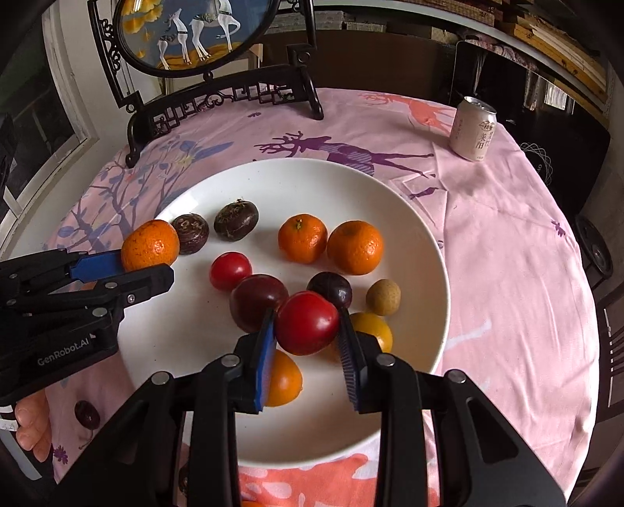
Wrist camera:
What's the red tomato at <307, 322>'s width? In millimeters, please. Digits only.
31
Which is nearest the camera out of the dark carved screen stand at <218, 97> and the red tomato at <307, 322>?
red tomato
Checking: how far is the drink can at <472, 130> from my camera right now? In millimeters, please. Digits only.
244
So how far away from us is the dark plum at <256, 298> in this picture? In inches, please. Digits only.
5.5
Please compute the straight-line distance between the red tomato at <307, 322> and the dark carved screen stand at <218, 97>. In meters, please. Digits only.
0.459
